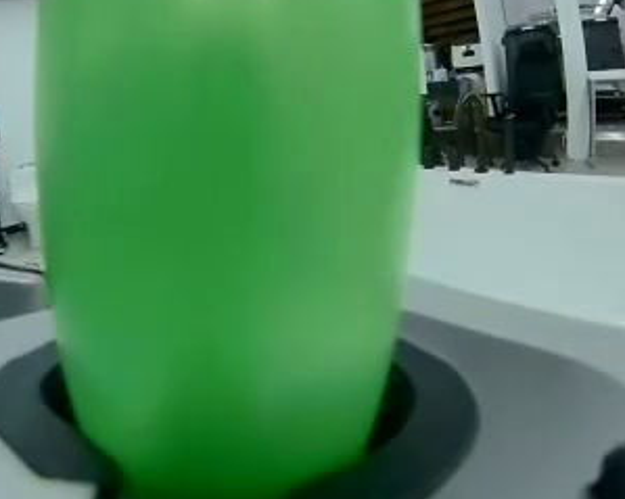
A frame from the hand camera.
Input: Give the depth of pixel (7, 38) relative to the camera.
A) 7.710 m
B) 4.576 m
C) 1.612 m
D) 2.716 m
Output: C) 1.612 m
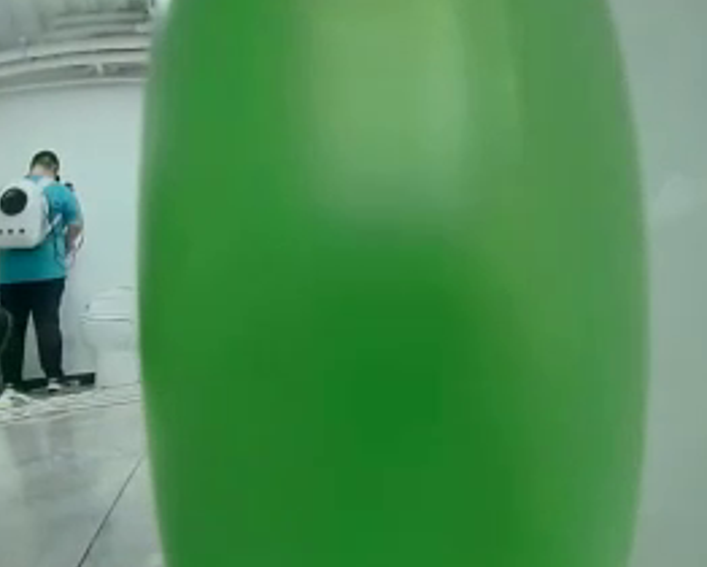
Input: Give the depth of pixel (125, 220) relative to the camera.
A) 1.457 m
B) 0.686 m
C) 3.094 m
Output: C) 3.094 m
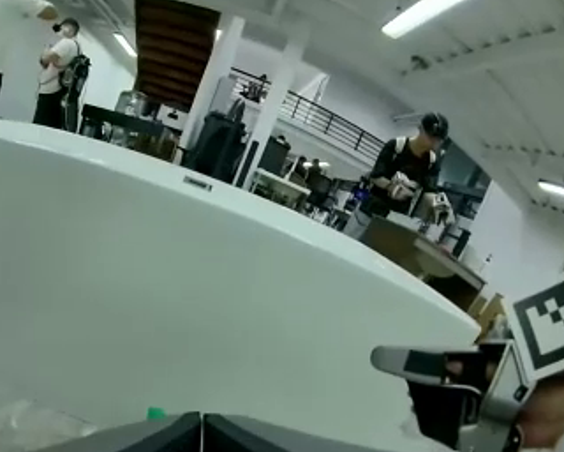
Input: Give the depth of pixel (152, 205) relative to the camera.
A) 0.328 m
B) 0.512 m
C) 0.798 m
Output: A) 0.328 m
